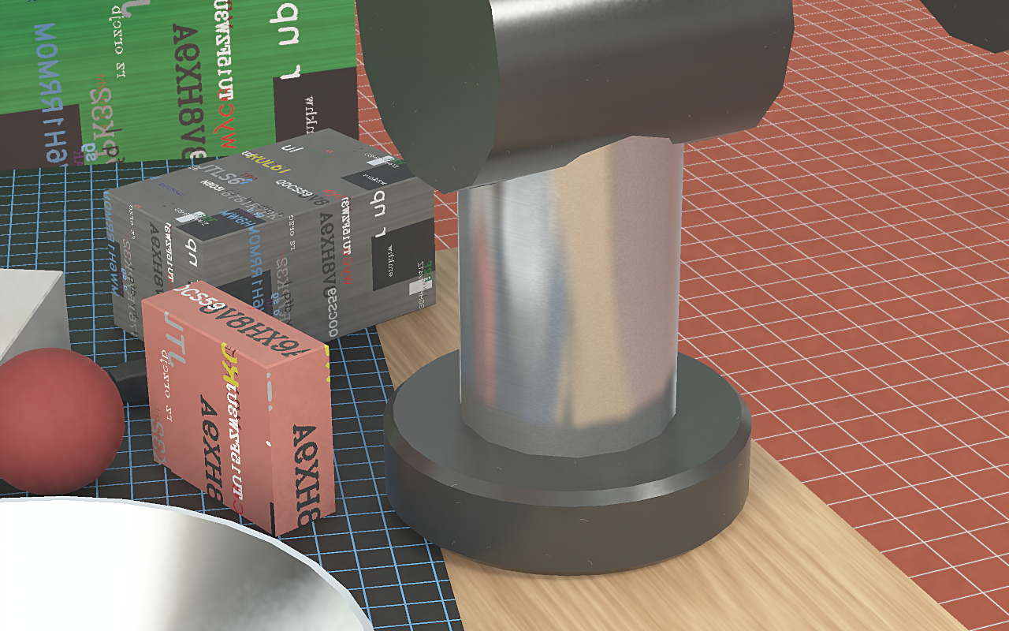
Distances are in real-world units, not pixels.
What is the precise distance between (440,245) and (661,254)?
186.4cm

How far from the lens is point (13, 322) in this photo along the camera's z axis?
3.008 feet

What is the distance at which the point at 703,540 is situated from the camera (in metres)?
0.821

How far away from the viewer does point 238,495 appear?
0.846 m

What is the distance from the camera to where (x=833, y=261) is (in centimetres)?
261.1

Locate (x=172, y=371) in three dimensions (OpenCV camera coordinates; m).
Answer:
(-0.128, 0.021, 0.857)

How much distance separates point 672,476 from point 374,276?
23.7 cm

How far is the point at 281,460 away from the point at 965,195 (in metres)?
2.094

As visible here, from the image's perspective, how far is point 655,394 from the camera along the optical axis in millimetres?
824

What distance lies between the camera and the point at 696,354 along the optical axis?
2.384 meters

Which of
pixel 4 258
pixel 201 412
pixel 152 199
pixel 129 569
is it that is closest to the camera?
pixel 129 569

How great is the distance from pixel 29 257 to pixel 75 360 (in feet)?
0.796

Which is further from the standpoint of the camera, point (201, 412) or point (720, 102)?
point (201, 412)

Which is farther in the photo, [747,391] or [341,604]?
[747,391]

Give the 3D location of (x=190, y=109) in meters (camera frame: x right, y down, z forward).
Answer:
(-0.184, -0.121, 1.308)

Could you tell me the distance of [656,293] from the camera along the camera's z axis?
2.644 ft

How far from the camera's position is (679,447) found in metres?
0.824
